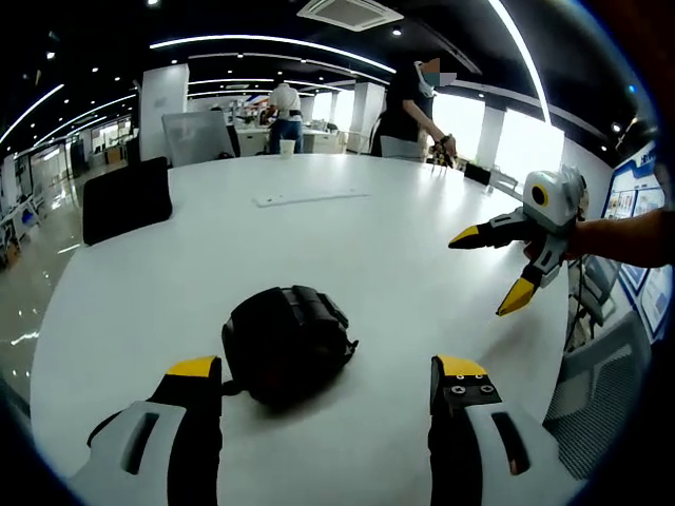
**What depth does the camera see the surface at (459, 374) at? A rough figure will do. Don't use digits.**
three inches

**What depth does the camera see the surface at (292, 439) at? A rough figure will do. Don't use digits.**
five inches

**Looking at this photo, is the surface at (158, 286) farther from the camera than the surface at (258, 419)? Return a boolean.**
true

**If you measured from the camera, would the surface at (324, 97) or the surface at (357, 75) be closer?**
the surface at (357, 75)

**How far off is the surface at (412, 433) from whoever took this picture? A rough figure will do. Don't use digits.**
five inches

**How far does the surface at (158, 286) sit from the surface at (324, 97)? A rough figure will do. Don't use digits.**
two hundred eighty-six inches

